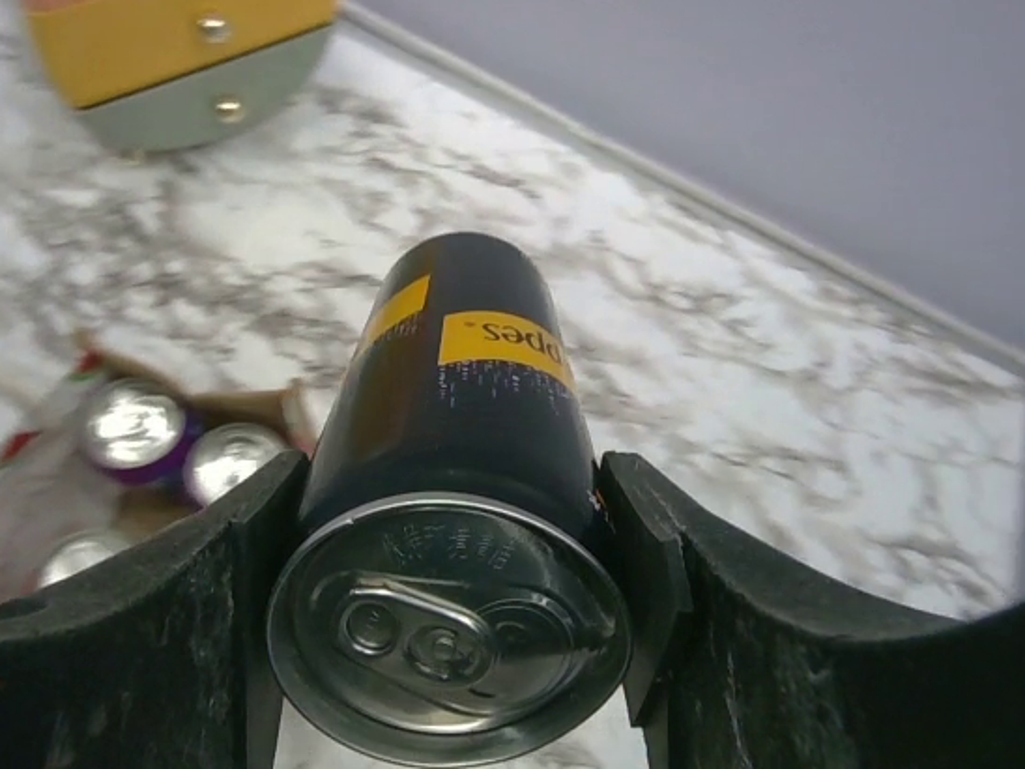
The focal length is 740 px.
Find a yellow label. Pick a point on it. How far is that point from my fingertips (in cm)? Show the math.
Where the fingertips would meet: pixel (457, 464), depth ≈ 14.9 cm
Yellow label: pixel (474, 333), depth ≈ 14.8 cm
Ahead = object depth - fingertip depth = 14.8 - 14.9 = -0.1 cm
Right of the fingertips ≈ 0.3 cm
Down from the fingertips ≈ -2.6 cm
Total distance = √(ahead² + right² + down²) = √((-0.1)² + 0.3² + (-2.6)²) = 2.6 cm
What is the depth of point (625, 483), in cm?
12.3
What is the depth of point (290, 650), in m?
0.110
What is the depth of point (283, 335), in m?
0.587
